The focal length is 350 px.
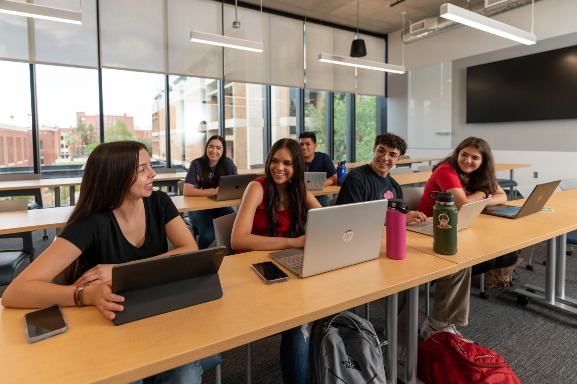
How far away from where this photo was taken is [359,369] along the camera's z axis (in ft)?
4.06

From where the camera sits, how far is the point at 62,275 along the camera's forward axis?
49.4 inches

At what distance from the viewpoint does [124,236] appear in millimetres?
1345

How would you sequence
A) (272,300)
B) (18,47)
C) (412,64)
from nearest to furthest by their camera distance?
(272,300) → (18,47) → (412,64)

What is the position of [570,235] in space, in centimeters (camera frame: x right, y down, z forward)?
(209, 32, 262)

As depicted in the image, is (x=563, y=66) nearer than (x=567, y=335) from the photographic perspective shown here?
No

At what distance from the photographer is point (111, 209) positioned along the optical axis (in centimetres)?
130

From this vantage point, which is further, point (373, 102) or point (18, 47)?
point (373, 102)

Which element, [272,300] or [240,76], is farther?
[240,76]

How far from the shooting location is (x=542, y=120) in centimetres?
576

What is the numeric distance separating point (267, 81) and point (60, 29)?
10.7 ft

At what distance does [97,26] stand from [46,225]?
4.17m

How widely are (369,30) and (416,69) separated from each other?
1.39m

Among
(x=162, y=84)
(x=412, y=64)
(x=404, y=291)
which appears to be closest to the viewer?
(x=404, y=291)

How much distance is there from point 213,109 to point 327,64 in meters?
2.64

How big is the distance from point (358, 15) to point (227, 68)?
291cm

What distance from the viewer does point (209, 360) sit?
1.18m

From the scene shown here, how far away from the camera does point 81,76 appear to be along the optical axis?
17.1 feet

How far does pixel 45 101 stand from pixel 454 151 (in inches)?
214

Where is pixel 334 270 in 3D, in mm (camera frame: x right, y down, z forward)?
(176, 299, 1344)

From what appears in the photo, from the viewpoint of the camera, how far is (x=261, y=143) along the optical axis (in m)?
6.87

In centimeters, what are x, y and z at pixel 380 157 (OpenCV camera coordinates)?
(56, -21, 215)

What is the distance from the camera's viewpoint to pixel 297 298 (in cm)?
112
